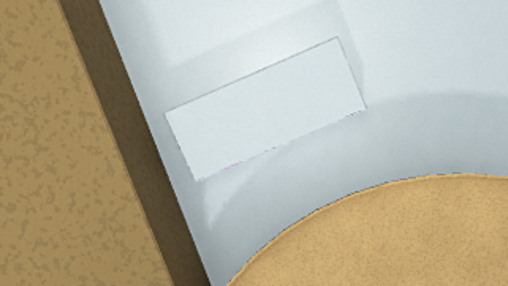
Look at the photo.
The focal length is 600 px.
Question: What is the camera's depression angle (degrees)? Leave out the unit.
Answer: 83

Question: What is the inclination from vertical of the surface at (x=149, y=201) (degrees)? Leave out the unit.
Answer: 0

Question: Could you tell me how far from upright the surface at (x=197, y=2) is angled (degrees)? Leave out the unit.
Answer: 90

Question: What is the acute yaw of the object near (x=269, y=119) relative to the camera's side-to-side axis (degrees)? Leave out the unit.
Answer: 24

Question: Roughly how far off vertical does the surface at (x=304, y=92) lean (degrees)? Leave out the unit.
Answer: 90

